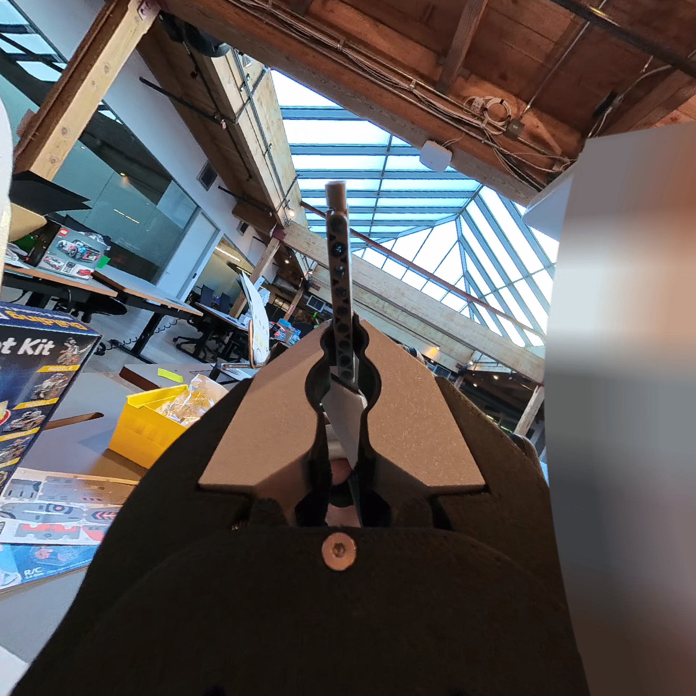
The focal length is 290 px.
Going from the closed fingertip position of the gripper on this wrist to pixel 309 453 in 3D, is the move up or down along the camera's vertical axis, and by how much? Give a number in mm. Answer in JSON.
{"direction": "down", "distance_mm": 40}

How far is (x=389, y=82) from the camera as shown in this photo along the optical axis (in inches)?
86.59

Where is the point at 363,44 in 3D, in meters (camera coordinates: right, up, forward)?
(0.115, 2.322, 2.236)

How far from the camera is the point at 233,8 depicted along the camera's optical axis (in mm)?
2222

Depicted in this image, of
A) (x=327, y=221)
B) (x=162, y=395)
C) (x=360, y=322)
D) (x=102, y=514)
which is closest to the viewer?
(x=327, y=221)

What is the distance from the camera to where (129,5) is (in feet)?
7.325

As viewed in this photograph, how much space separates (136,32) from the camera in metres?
2.364

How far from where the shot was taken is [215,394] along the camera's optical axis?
688mm

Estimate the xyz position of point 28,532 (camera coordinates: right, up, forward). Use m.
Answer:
(-0.358, -0.207, 0.327)

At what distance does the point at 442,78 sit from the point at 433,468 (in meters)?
2.941

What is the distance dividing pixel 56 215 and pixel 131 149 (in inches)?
90.48

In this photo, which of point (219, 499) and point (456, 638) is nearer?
point (456, 638)

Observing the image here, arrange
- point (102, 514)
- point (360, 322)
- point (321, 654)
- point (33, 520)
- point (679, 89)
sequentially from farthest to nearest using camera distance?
point (679, 89) → point (102, 514) → point (33, 520) → point (360, 322) → point (321, 654)

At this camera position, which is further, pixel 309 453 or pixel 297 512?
pixel 297 512

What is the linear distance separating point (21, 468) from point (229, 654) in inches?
22.57

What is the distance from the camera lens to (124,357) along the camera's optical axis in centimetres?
292.8

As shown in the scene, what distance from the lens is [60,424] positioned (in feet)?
1.755

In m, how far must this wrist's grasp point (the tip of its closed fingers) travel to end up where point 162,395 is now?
0.638

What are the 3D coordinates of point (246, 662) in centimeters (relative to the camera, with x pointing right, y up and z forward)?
(-1.4, -4.2, 3.9)

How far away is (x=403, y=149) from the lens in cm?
482.5

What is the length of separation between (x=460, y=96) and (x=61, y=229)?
9.234 ft

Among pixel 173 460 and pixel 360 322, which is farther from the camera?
pixel 360 322

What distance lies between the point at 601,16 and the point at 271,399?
231.6 cm

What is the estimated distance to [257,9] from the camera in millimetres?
2204

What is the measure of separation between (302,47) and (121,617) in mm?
3201

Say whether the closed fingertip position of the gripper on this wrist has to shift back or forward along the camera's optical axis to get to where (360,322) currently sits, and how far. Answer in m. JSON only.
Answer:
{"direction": "back", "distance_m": 0.030}

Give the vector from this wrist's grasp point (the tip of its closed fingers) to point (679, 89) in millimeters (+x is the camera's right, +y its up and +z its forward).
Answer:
(1808, 1394, 1437)
